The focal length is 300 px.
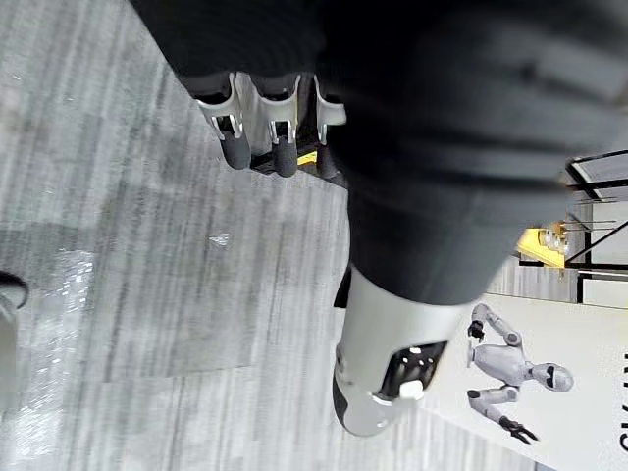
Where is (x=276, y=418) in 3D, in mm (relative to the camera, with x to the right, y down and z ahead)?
(-110, 416, 702)

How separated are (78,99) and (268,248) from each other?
434 mm

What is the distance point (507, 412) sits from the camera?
85.9 centimetres

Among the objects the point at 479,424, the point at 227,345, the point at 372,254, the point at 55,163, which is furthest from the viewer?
the point at 479,424

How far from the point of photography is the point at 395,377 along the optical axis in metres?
0.095

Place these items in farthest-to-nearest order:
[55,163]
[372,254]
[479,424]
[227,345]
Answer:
[479,424], [227,345], [55,163], [372,254]

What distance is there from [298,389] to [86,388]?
17.14 inches

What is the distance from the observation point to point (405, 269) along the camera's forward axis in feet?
0.243

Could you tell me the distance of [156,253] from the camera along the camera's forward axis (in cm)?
55.0

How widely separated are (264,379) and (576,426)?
0.792 metres

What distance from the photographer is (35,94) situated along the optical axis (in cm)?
47.6

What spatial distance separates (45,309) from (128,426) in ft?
0.809

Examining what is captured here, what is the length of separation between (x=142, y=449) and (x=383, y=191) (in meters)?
0.702

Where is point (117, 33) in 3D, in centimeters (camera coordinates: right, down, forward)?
(-37.7, -38.3, 54.3)

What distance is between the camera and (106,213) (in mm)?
512

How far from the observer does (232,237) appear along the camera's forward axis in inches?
25.24

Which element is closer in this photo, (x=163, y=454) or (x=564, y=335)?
(x=163, y=454)

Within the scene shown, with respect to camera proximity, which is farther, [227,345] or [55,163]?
[227,345]

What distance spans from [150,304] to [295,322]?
0.326 meters

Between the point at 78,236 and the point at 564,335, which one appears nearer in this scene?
the point at 78,236

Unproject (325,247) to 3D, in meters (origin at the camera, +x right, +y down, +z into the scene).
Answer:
(0.007, 0.013, 0.799)

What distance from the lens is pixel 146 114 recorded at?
57.3cm

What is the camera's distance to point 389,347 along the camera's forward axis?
9.2cm
